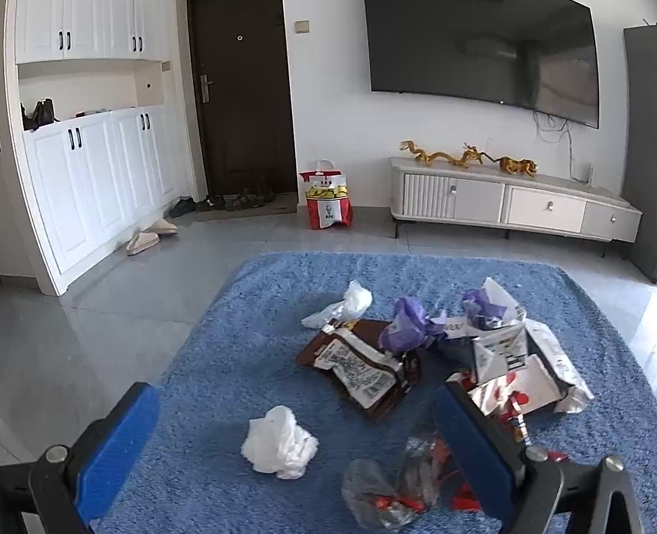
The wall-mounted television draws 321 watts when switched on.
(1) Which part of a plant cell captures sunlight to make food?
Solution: The chloroplast
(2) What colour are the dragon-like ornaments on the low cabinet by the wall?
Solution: Gold
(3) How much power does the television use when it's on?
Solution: 321 watts
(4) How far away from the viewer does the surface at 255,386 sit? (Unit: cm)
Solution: 30.4 cm
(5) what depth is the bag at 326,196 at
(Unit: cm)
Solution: 181.8 cm
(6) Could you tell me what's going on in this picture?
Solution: A robot's grippers reach over a rug strewn with crumpled wrappers and other litter, in a room with a wall-mounted TV, white cabinets and a dark door.
